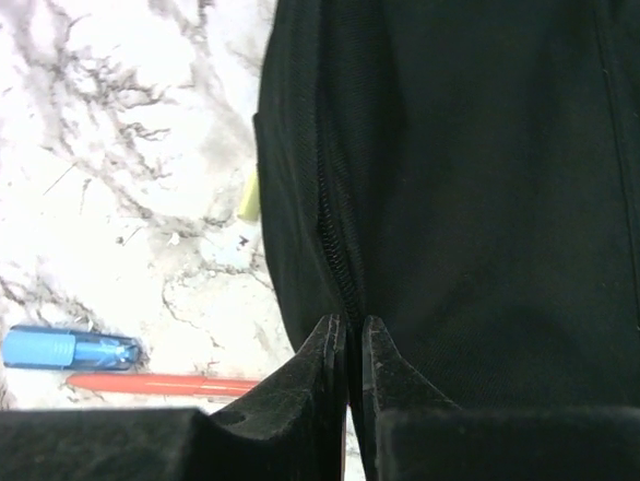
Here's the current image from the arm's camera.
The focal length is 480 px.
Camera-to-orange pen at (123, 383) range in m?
0.292

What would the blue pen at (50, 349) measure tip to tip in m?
0.085

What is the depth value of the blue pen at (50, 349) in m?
0.291

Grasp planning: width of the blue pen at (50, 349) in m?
0.023

